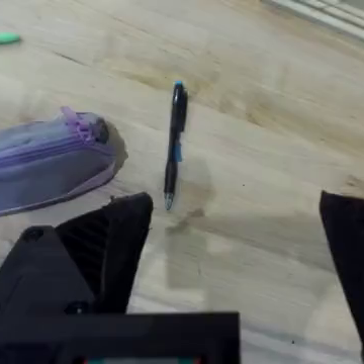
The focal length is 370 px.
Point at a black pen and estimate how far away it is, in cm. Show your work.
Position in the image: (174, 143)
Opposite edges: (169, 210), (181, 82)
Size in the image = √((181 - 169)² + (210 - 82)²) = 129 px
Actual size ≈ 14.7 cm
Distance = focal length × actual size / size in the image = 370 × 14.7 / 129 = 42.2 cm
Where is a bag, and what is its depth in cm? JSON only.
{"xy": [8, 172], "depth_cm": 31.3}
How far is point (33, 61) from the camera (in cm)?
41.6
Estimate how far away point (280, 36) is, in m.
0.46
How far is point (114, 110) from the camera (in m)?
0.42
